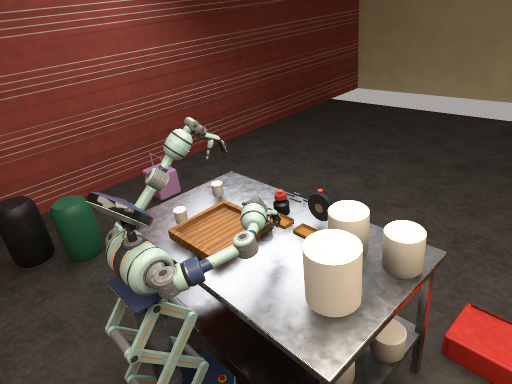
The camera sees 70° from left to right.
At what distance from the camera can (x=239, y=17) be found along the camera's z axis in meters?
5.815

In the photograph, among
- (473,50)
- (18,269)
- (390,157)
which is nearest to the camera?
(18,269)

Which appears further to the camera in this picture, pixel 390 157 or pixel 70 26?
pixel 390 157

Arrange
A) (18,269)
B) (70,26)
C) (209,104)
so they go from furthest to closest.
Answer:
(209,104) → (70,26) → (18,269)

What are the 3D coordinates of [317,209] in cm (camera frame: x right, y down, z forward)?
(35.2, 10.0, 210.6)

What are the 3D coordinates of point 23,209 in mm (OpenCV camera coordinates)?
(-2162, 163, 3418)

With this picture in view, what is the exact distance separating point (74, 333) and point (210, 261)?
1954 mm

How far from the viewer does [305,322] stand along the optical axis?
4.984 feet

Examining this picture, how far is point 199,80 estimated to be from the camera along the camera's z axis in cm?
564.0

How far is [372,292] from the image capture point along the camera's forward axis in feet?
5.334

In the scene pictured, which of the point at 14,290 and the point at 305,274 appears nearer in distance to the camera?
the point at 305,274

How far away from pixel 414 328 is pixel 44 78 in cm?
449.4

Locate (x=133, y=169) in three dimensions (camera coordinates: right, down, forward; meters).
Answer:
(-1.769, -0.325, 5.308)

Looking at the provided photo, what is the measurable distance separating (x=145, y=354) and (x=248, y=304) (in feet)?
1.691

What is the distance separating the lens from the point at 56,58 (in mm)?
4272

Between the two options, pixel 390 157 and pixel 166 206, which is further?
pixel 390 157

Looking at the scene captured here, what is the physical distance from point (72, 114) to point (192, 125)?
11.421 feet

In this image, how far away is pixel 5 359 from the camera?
2.650m

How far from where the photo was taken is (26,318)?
300.0cm

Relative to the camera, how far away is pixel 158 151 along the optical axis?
5501 millimetres

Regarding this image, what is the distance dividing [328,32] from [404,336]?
6757 millimetres

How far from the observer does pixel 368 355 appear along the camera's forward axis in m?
1.971

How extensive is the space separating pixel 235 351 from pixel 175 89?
13.919 feet
